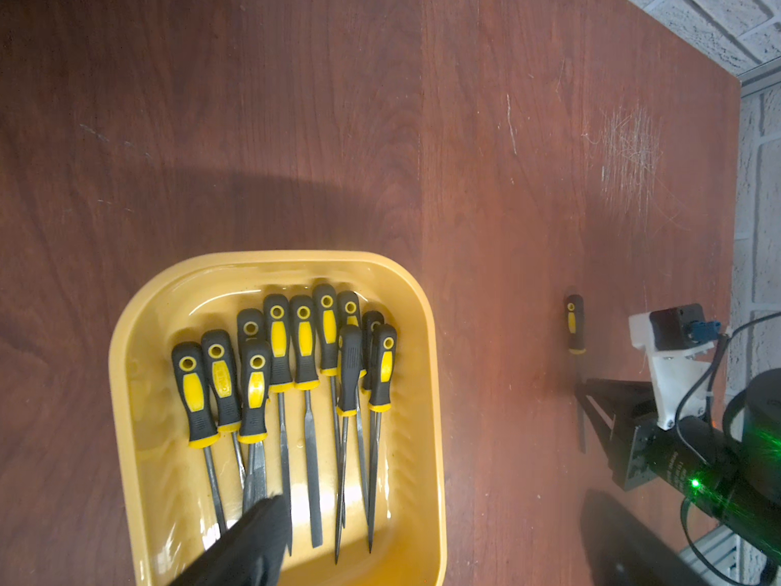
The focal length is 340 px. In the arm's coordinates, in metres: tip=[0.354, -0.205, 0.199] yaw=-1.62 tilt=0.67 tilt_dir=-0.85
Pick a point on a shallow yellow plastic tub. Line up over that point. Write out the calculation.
Shallow yellow plastic tub: at (115, 379)
Spot straight below the gripper: (317, 381)
Gap right in the picture: about -0.097 m
Gap up in the picture: about 0.021 m
Picture right, in the arm's axes = (cos(yaw), sin(yaw)) = (cos(-1.62), sin(-1.62)) = (-0.049, -0.999)
Picture up, in the arm's axes = (-sin(yaw), cos(yaw)) = (0.999, -0.049)
Move = gap right * picture right + gap up * picture up = -0.097 * (-0.049, -0.999) + 0.021 * (0.999, -0.049) = (0.026, 0.096) m
New position = tip + move = (0.354, -0.205) + (0.026, 0.096) = (0.380, -0.109) m
Distance to move = sqrt(0.026^2 + 0.096^2) = 0.099 m
Lined up before the move (within 0.02 m)? 0.099 >= 0.02, so no
